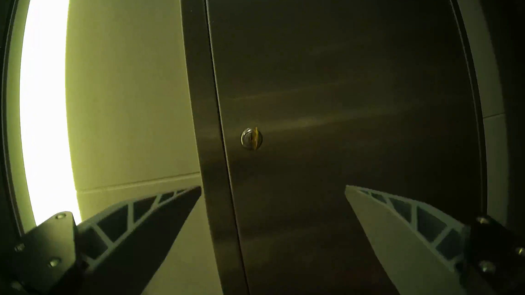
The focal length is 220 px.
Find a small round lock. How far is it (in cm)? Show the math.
Pixel: (251, 139)
Endpoints: (251, 127), (251, 150)
Span in the image = 150 - 127 = 23 px
Physical span ≈ 2.2 cm
Distance from the camera = focal length · physical span / span in the image = 220 · 2.2 / 23 = 21.0 cm
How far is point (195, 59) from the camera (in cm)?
21.0
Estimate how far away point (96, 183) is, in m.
0.19
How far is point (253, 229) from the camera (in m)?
0.22
